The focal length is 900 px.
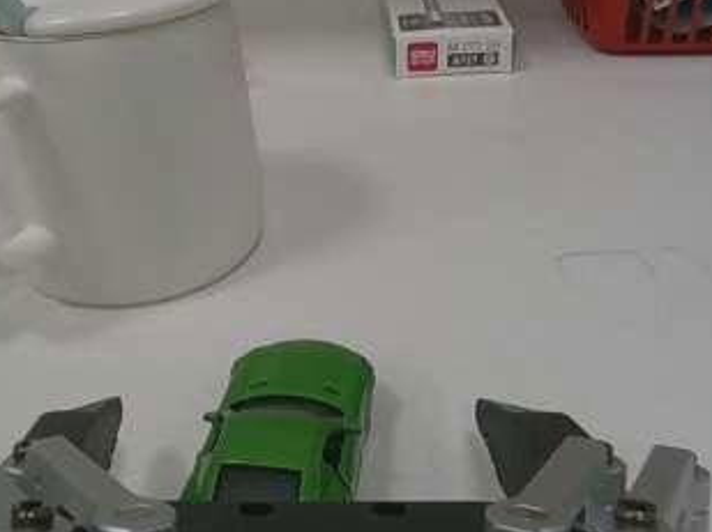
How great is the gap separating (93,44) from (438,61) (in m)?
0.23

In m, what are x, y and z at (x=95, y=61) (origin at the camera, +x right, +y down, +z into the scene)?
(-0.072, -0.057, 0.242)

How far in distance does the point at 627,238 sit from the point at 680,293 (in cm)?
3.5

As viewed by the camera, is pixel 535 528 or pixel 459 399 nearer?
pixel 535 528

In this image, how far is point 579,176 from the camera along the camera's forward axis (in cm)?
35.4

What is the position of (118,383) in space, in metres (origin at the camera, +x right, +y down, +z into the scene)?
(-0.068, 0.034, 0.255)

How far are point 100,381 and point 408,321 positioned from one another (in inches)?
3.66

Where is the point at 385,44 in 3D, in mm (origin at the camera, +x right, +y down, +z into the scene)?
(16, -121, 491)

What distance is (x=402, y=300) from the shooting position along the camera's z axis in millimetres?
287

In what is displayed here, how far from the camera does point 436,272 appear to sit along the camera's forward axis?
29.9 cm

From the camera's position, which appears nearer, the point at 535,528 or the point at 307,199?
the point at 535,528

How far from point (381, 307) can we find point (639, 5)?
24.7 centimetres

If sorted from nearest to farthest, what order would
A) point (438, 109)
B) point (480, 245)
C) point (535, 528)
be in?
point (535, 528), point (480, 245), point (438, 109)

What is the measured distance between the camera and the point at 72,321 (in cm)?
28.0

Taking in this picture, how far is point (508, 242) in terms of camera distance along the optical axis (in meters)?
0.31

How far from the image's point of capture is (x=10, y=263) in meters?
0.26

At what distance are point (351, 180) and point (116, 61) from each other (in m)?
0.13

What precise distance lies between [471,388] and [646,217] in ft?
0.38

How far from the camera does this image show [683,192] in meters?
0.34

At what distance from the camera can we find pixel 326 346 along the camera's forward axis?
236 millimetres

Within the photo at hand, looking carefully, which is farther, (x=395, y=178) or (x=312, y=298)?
(x=395, y=178)

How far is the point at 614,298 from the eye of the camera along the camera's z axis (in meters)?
0.28

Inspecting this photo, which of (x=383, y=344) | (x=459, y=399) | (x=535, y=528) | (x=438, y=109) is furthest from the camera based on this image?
(x=438, y=109)
